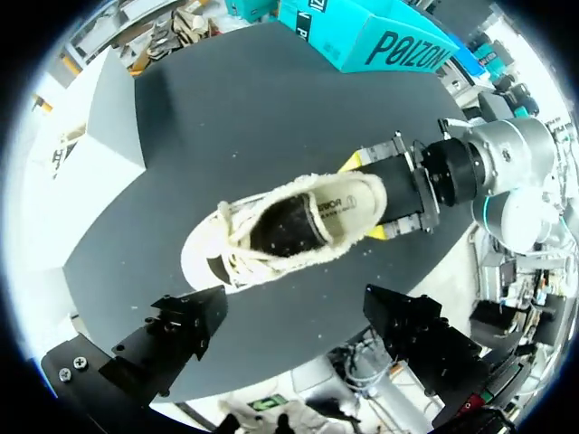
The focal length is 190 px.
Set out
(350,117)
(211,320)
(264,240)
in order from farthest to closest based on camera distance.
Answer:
1. (350,117)
2. (264,240)
3. (211,320)

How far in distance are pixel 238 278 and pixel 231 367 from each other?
0.617 feet

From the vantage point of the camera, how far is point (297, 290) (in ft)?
0.80

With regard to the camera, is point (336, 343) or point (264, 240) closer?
point (264, 240)

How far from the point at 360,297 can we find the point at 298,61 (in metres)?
0.43

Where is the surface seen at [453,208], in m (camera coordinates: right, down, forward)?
(0.348, -0.030, 0.310)

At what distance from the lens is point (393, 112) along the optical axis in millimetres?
299

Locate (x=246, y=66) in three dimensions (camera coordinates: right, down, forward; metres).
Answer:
(-0.088, -0.286, 0.257)

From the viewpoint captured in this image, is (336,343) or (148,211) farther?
(336,343)

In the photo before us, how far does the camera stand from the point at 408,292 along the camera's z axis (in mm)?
275

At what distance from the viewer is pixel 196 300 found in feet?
0.25

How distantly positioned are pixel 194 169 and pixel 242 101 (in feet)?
0.43

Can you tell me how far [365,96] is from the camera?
291mm

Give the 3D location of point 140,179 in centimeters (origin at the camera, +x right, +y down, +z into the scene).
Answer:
(-23.5, -6.5, 21.8)

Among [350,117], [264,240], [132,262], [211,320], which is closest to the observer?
[211,320]

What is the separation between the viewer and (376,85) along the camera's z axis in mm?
300

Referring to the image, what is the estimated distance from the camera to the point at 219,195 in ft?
0.78

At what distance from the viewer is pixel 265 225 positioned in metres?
0.17

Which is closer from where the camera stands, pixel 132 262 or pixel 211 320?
pixel 211 320

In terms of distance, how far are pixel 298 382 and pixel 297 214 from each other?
0.96 meters

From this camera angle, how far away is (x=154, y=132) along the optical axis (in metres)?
0.22

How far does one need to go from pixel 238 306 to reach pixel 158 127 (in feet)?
1.00
